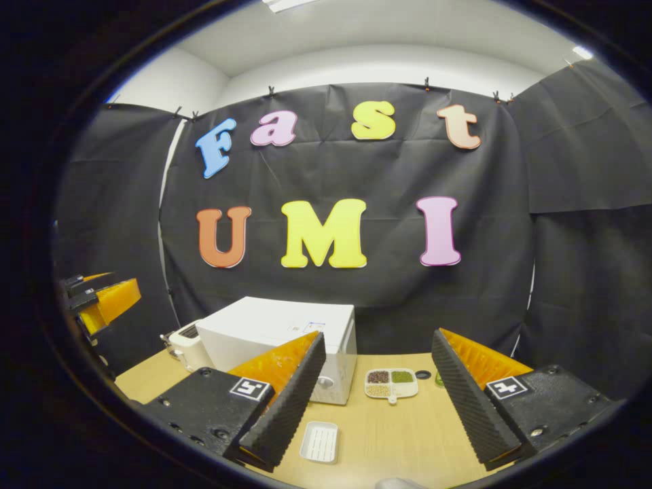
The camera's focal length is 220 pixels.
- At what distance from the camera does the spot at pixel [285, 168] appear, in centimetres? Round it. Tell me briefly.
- 88 cm.
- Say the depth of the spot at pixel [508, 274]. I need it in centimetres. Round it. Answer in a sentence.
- The camera is 66 cm from the spot at pixel [508, 274].
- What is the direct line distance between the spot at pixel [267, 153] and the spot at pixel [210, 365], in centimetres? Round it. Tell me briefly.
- 94 cm
